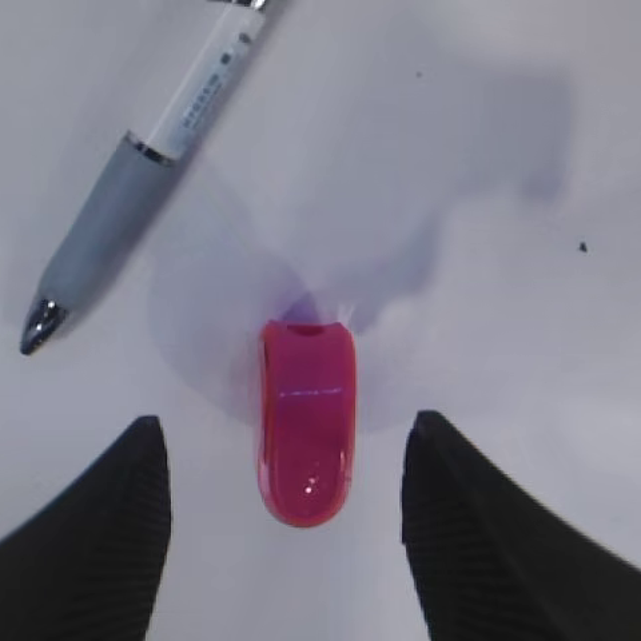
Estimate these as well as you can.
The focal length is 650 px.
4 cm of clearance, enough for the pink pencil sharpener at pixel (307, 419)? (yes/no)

Yes.

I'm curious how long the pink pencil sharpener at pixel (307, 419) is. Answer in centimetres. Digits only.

4.1

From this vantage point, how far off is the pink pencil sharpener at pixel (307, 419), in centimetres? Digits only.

13.1

